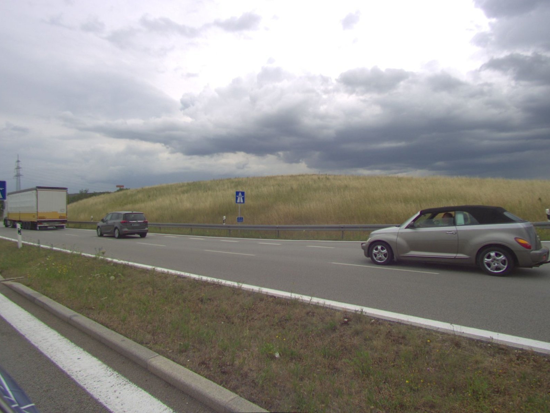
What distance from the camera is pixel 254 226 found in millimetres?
25615

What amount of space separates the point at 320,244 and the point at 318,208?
11.3 metres

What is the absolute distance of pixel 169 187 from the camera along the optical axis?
67602mm

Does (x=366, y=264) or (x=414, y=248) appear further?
(x=366, y=264)

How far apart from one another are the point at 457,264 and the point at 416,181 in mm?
32360

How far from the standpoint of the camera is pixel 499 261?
7259 millimetres

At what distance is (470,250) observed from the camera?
25.0 ft

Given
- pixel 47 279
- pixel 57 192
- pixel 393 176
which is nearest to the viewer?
pixel 47 279

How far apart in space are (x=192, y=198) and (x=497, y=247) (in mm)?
38663

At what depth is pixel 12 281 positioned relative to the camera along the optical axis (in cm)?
766

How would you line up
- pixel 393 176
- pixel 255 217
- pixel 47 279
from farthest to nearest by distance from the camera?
pixel 393 176 > pixel 255 217 > pixel 47 279

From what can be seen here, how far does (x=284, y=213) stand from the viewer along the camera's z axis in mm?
27252

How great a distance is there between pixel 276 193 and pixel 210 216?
9.55 m

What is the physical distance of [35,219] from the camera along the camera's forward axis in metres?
32.0

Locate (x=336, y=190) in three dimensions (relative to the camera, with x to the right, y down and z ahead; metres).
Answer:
(6.58, -1.72, 37.14)

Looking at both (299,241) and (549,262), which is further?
(299,241)

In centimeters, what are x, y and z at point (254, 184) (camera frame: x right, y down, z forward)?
(-294, -307, 4987)

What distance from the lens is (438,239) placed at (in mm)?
8084

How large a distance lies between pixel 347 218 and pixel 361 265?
1537cm

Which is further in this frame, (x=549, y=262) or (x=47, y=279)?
(x=47, y=279)

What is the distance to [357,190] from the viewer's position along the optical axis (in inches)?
1411

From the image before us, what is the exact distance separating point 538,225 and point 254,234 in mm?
18660

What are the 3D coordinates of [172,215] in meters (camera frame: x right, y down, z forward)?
(-10.75, 0.92, 35.60)
